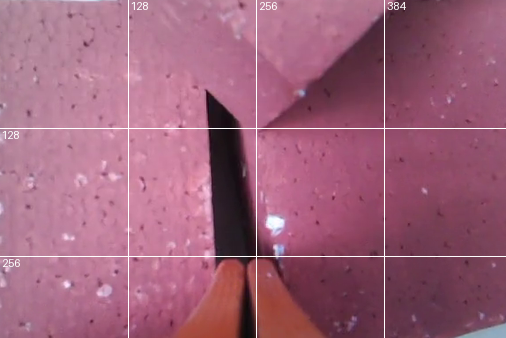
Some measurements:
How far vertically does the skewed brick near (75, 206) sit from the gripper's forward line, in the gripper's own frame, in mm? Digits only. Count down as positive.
-25

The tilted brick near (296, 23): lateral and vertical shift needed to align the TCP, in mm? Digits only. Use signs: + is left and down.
[-9, -70]

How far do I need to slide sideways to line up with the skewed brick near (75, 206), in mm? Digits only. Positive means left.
45

